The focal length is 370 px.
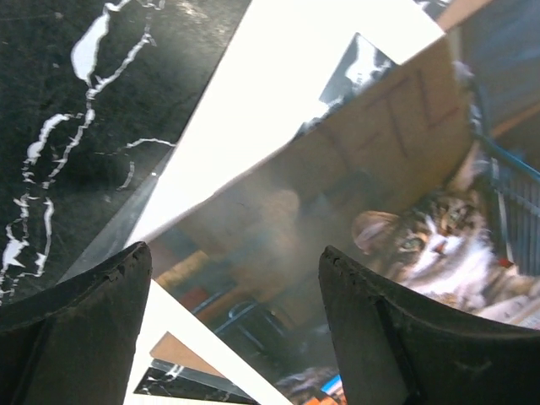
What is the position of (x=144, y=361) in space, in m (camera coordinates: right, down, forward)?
(-0.079, 0.100, 0.222)

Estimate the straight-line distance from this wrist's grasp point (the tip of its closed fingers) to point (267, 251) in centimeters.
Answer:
6.8

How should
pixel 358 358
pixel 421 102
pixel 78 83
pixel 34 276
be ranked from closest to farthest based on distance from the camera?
pixel 358 358 < pixel 78 83 < pixel 34 276 < pixel 421 102

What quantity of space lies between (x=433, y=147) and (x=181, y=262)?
0.161 m

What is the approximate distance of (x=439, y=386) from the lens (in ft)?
0.206

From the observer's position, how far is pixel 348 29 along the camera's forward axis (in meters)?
0.170

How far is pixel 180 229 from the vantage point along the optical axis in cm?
18.6

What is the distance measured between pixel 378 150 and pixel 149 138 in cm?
12.4

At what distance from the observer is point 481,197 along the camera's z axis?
0.863 feet

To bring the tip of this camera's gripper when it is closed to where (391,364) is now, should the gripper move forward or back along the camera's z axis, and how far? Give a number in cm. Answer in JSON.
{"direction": "back", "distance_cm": 6.8}

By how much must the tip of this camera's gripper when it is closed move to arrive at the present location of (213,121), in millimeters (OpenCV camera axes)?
(-11, -57, 18)

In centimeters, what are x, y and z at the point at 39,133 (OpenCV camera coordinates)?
(-9.5, -2.8, 14.2)

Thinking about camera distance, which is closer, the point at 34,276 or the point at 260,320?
the point at 34,276

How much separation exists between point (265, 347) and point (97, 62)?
20.6 centimetres

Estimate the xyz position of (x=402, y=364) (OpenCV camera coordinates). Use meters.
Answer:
(0.027, 0.033, 0.075)

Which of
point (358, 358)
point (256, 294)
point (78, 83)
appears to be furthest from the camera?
point (256, 294)

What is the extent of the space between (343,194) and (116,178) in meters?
0.125

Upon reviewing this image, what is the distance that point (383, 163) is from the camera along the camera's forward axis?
0.215 m

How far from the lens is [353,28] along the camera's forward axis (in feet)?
0.560

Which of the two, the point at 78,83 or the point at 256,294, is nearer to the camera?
the point at 78,83

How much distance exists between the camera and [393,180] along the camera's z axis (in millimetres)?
225

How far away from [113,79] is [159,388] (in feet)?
0.660

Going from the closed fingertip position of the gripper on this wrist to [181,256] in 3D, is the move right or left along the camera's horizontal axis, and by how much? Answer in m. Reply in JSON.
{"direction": "left", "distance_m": 0.033}

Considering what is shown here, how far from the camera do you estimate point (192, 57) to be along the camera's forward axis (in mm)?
151

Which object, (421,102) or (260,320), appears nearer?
(421,102)

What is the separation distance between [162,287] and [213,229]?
1.75 inches

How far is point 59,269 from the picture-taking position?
0.567ft
